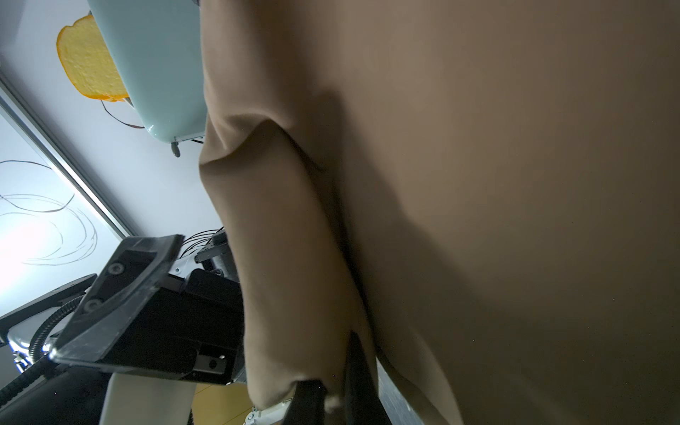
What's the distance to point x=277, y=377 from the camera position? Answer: 79 millimetres
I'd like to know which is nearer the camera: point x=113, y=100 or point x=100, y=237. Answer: Point x=113, y=100
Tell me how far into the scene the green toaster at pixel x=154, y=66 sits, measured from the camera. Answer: 380 millimetres
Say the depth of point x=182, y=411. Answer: 155 millimetres
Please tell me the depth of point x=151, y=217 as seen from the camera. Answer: 690 millimetres
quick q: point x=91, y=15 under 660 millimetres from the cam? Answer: Yes
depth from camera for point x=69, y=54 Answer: 376 millimetres
